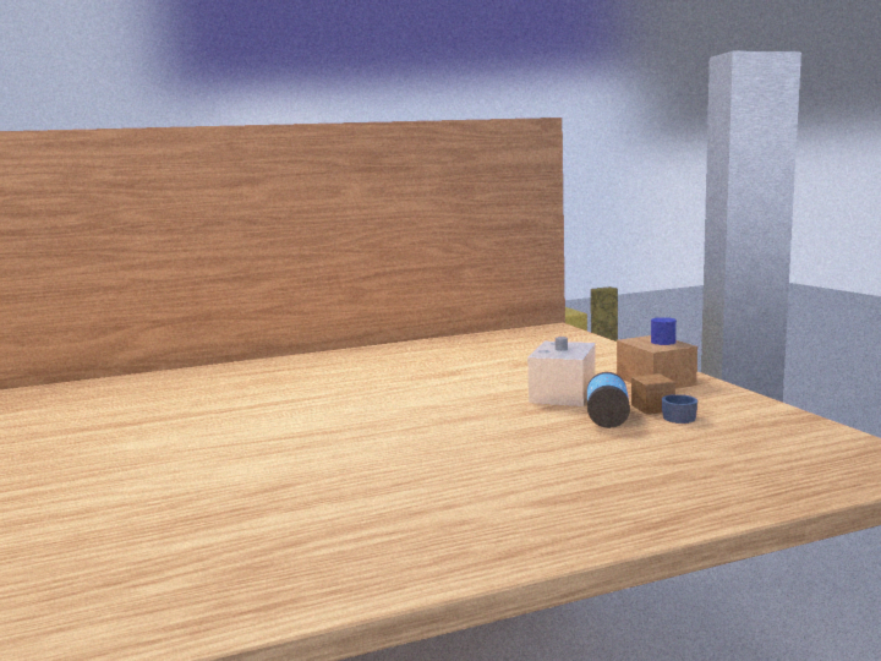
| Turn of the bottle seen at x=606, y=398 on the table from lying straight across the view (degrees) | 78 |
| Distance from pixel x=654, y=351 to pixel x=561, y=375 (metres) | 0.158 |
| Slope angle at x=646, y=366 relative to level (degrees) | 90 |
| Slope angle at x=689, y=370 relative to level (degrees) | 90 |
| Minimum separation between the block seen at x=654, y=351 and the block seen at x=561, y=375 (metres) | 0.058 |
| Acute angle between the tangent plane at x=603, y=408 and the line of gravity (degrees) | 0 |
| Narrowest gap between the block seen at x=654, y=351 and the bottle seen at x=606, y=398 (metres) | 0.072 |
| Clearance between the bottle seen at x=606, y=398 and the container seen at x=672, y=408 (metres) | 0.045 |
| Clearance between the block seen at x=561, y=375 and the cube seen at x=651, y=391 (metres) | 0.067 |
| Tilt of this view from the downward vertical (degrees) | 78 |
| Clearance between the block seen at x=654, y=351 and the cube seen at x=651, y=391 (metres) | 0.048 |
